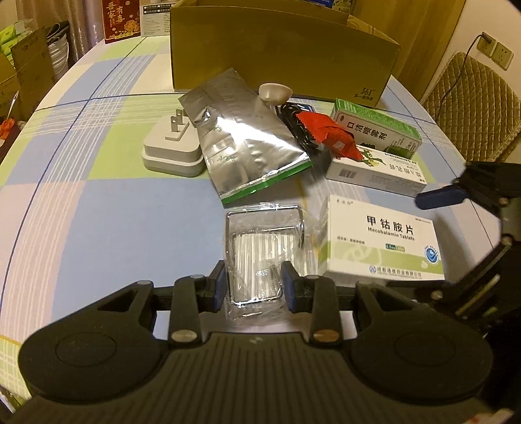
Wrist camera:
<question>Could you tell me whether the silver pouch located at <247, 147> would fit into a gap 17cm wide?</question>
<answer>Yes.</answer>
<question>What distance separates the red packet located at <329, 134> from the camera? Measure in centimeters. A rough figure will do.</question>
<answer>Around 21cm.</answer>
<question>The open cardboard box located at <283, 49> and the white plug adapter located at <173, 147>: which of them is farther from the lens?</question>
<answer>The open cardboard box is deeper.</answer>
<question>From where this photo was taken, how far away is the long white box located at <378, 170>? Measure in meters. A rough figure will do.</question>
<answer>About 0.23m from the camera.</answer>
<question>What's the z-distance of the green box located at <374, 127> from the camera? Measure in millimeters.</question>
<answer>Around 240mm.</answer>
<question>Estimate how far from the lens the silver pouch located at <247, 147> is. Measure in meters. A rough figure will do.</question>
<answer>Somewhere near 0.20m.</answer>
